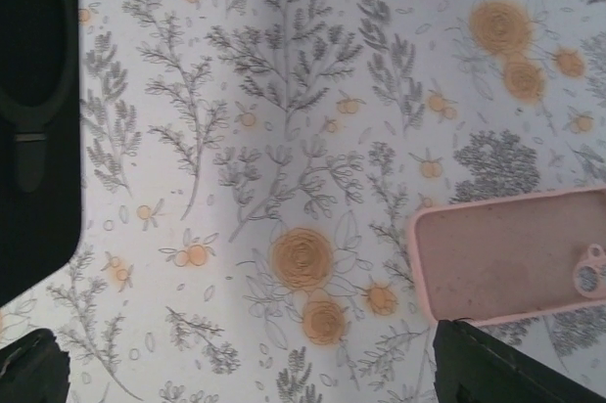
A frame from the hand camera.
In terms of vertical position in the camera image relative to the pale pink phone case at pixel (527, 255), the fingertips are further down.
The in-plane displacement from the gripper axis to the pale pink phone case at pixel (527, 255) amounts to 17.8 centimeters to the right and 7.8 centimeters down.
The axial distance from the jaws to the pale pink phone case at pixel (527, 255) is 16.4 centimeters.
